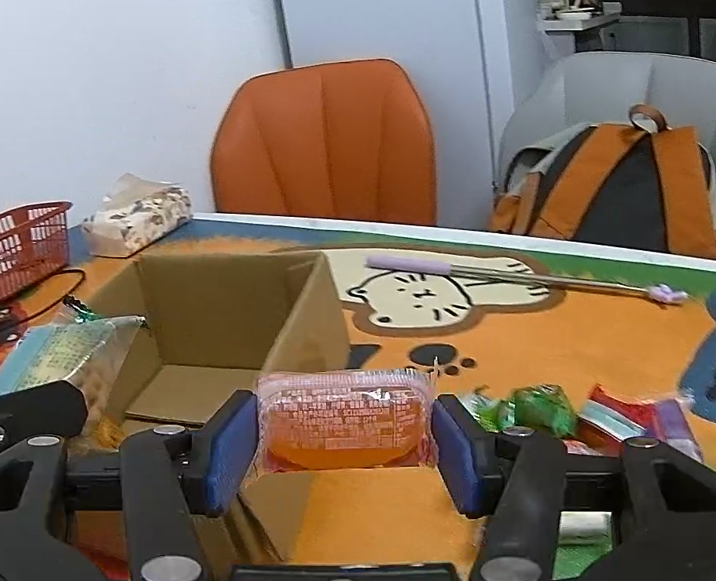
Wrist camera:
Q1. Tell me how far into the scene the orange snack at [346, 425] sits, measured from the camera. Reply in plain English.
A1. Estimated at 125 millimetres.

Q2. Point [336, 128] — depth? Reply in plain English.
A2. 1220 millimetres, roughly.

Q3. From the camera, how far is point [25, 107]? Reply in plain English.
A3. That's 824 millimetres.

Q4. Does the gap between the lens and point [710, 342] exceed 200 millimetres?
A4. Yep

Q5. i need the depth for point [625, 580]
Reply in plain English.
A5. The camera is 53 millimetres from point [625, 580].

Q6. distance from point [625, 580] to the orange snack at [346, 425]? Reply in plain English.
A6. About 79 millimetres apart.

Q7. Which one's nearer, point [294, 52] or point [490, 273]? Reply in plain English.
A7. Point [490, 273], it seems.

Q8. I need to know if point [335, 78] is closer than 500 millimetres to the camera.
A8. Nope

